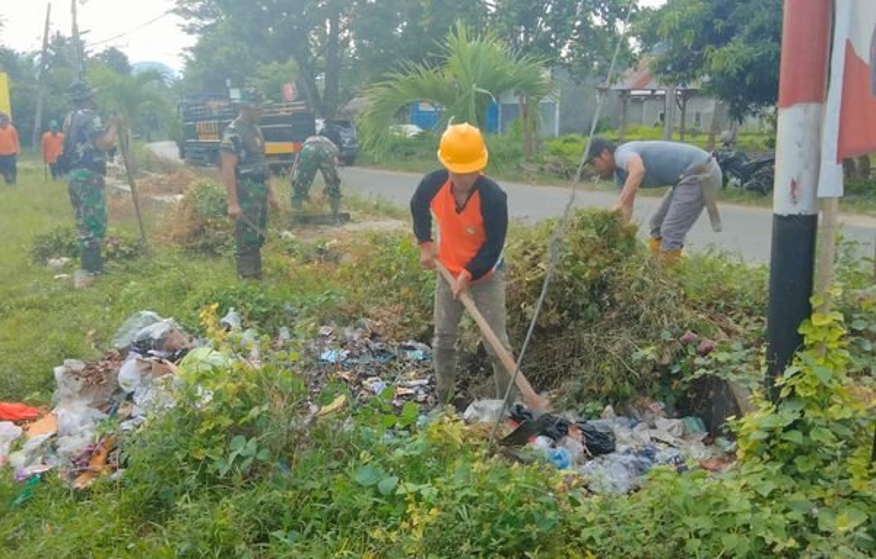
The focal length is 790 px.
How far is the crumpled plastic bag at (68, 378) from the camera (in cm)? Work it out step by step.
Edges: (68, 358), (68, 400)
Physical span ≈ 24.3 cm
Apparent span = 400 - 358 = 42 px
Depth = focal length × physical span / apparent span = 790 × 24.3 / 42 = 457.1 cm
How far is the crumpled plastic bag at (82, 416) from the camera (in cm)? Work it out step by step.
Edges: (56, 416), (105, 416)
Physical span ≈ 26.1 cm
Apparent span = 105 - 56 = 49 px
Depth = focal length × physical span / apparent span = 790 × 26.1 / 49 = 420.8 cm
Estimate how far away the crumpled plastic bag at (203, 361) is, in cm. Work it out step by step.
Edges: (178, 367), (228, 357)
Physical span ≈ 24.4 cm
Apparent span = √((228 - 178)² + (367 - 357)²) = 51 px
Depth = focal length × physical span / apparent span = 790 × 24.4 / 51 = 378.0 cm
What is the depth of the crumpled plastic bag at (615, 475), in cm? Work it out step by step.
Edges: (578, 468), (650, 468)
Physical span ≈ 31.3 cm
Apparent span = 650 - 578 = 72 px
Depth = focal length × physical span / apparent span = 790 × 31.3 / 72 = 343.4 cm
